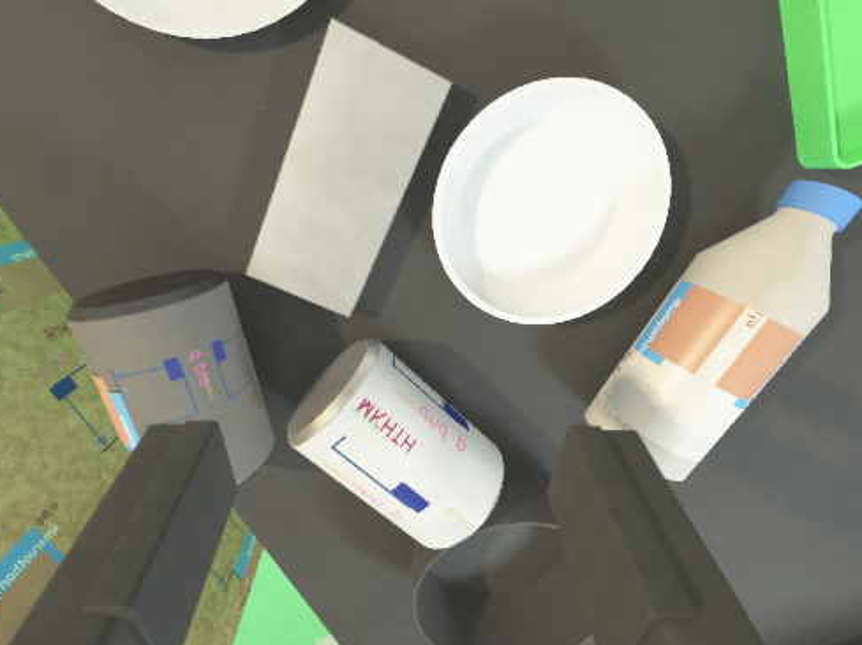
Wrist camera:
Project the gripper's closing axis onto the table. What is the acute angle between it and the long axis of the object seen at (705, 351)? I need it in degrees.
66°
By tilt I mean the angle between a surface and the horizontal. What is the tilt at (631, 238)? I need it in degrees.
58°
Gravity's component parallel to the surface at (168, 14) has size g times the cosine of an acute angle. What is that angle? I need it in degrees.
69°
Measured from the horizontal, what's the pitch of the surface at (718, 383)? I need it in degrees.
16°
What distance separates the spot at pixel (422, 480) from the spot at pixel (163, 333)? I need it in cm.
14.2 cm
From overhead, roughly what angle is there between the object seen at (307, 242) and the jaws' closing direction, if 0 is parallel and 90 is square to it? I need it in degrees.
66°
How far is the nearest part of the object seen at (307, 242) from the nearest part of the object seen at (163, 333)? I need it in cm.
1.0 cm
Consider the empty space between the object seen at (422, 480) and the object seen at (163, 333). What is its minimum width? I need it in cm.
1.3 cm
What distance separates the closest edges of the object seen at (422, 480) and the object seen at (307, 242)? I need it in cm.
1.4 cm
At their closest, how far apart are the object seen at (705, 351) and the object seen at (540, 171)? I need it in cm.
2.5 cm
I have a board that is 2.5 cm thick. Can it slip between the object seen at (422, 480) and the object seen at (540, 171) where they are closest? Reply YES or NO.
YES
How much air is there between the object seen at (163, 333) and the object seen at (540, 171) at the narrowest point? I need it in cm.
11.1 cm
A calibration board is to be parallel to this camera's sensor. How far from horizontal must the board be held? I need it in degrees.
20°
